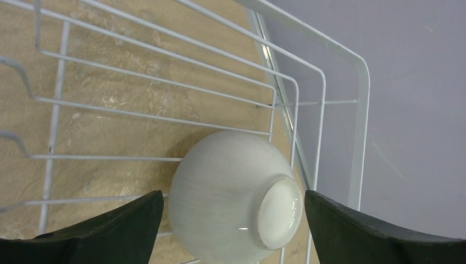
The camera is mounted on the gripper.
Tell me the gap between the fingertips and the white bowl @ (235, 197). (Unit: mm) 9 mm
